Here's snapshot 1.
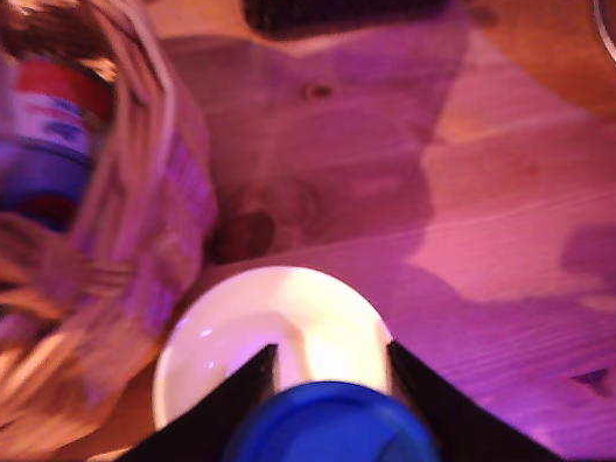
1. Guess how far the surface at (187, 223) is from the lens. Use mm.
Somewhere near 196 millimeters.
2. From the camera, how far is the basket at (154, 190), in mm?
157 millimeters, roughly.
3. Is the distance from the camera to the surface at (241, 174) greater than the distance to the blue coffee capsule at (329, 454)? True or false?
true
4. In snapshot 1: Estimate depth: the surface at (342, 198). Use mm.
The camera is 291 millimeters from the surface at (342, 198).
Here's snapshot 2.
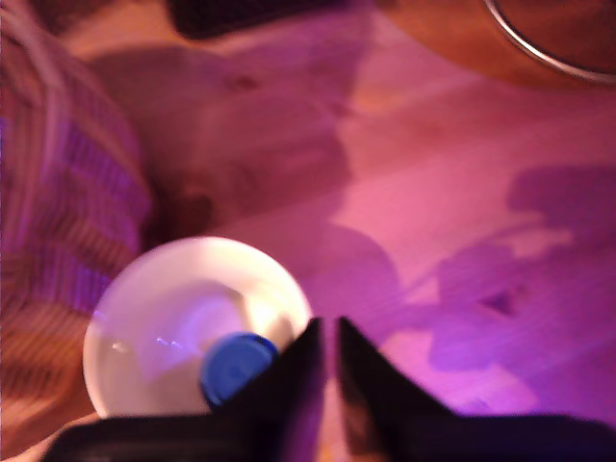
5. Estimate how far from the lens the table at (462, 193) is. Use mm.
273 millimeters or so.
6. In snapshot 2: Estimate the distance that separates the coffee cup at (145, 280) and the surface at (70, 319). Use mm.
My estimate is 30 millimeters.
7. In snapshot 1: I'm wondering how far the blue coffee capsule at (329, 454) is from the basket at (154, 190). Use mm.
Around 102 millimeters, point to point.
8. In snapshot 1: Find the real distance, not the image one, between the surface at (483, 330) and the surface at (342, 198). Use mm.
Roughly 100 millimeters in a straight line.
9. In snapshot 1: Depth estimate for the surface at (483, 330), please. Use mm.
266 millimeters or so.
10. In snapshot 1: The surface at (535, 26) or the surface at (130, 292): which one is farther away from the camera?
The surface at (535, 26) sits farther back.
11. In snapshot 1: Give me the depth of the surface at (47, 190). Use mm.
That's 211 millimeters.
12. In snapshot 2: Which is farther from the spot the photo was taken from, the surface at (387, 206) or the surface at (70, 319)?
The surface at (387, 206) sits farther back.
